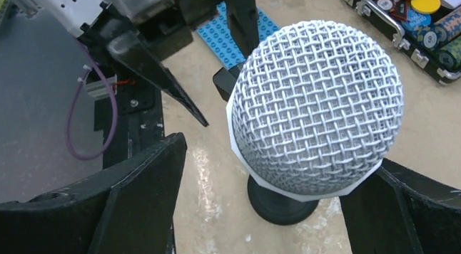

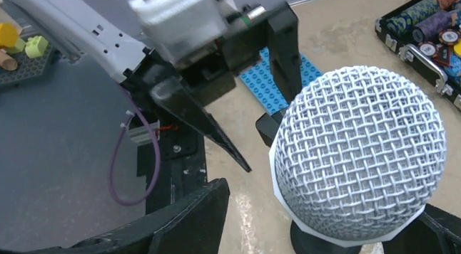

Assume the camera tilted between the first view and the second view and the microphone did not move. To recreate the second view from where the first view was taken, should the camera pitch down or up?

Up.

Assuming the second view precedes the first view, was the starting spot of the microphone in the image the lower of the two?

Yes.

